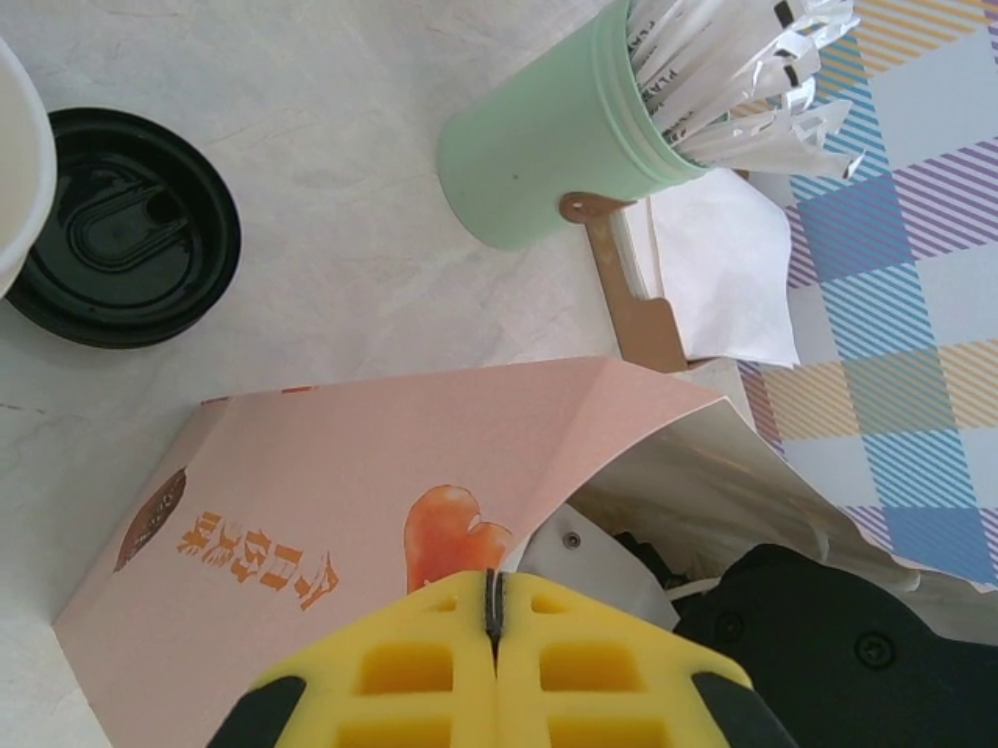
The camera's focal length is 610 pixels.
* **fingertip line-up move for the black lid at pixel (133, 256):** 15.0cm to the left / 0.6cm up
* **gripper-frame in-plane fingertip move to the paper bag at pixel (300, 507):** 5.4cm to the left / 3.6cm down
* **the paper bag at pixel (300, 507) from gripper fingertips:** 9.5cm
